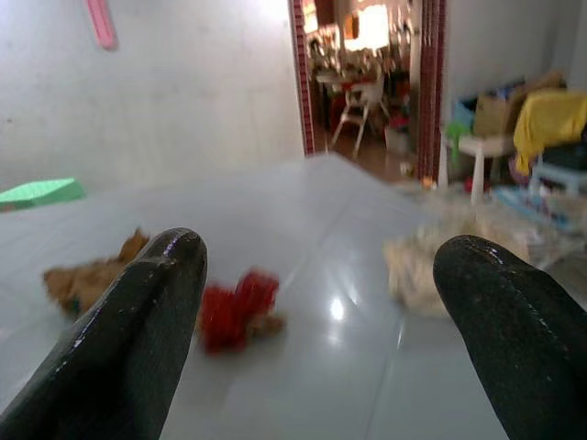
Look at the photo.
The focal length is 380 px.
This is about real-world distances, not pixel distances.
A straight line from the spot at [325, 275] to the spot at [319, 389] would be 14.0 cm long.
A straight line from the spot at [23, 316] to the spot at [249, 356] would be 24.5 cm long.
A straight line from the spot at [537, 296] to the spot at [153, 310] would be 7.1 cm long.
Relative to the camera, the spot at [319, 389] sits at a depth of 24.8 cm.
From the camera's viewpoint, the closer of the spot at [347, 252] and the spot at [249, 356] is the spot at [249, 356].
